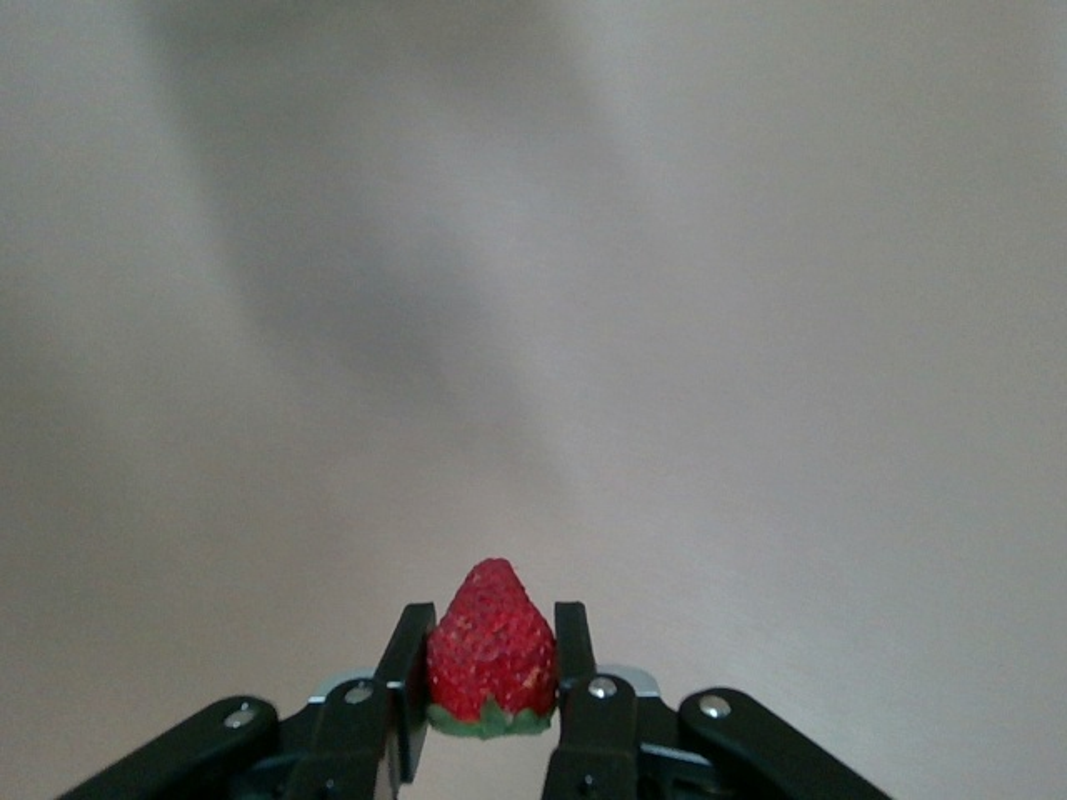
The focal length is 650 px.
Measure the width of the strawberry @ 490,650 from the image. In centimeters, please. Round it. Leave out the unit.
3
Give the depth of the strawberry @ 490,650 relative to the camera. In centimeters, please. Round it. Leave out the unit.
14
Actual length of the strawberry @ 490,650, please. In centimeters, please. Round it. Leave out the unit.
4
